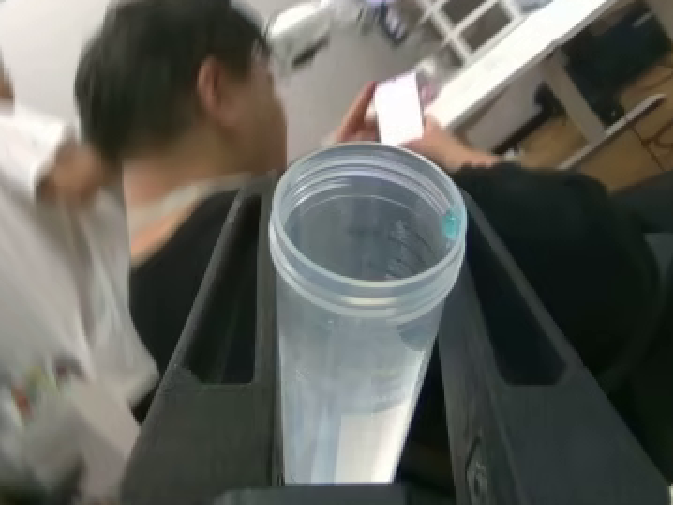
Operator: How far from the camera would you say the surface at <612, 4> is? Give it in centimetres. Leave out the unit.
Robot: 130.3
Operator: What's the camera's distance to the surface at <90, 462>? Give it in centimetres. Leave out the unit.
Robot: 288.0
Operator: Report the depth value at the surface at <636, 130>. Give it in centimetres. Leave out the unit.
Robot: 235.4
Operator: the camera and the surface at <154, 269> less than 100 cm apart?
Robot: yep
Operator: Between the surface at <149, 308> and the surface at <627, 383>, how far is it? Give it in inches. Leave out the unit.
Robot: 18.0
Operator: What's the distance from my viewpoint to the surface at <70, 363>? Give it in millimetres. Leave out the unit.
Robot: 3045
